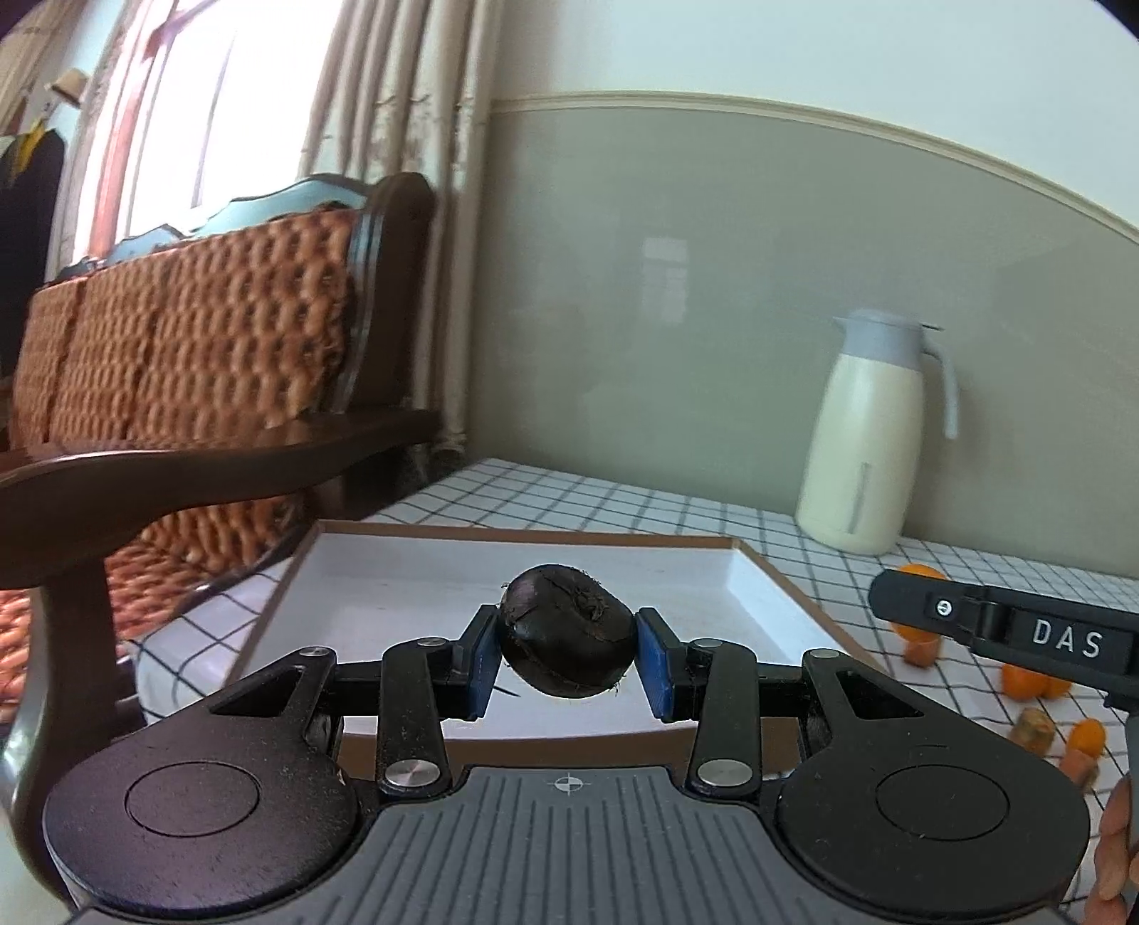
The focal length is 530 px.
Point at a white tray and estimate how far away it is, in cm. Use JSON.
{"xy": [361, 589], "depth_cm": 35.5}
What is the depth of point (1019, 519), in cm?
56.6
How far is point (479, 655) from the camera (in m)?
0.109
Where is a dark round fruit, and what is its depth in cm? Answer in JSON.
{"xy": [563, 630], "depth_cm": 12.6}
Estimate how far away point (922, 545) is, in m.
0.578
